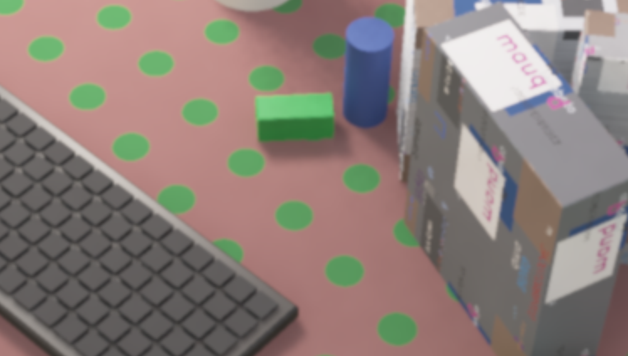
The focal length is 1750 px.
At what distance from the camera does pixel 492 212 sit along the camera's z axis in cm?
106.4

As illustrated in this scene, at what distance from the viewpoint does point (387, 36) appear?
1212 millimetres

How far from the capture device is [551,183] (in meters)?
0.98

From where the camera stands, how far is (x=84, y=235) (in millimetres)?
1177

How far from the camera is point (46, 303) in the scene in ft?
3.74

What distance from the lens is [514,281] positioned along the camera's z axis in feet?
3.51

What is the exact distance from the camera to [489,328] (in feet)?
3.72

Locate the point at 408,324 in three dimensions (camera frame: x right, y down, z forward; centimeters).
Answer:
(6.2, 9.7, 115.4)

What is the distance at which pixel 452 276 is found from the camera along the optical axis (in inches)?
45.68

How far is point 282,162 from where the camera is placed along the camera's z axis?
124.1 cm
